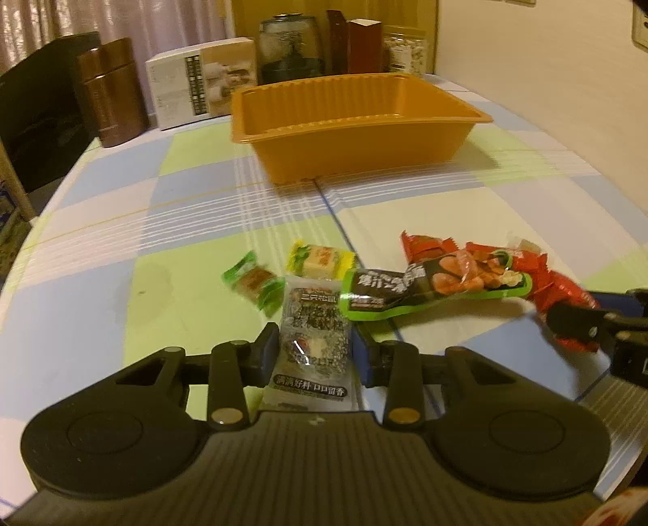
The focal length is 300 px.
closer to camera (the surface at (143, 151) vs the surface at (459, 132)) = the surface at (459, 132)
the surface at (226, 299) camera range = 0.20 meters
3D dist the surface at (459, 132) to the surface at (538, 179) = 0.14 meters
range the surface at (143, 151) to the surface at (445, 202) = 0.43 meters
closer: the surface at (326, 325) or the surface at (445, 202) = the surface at (326, 325)
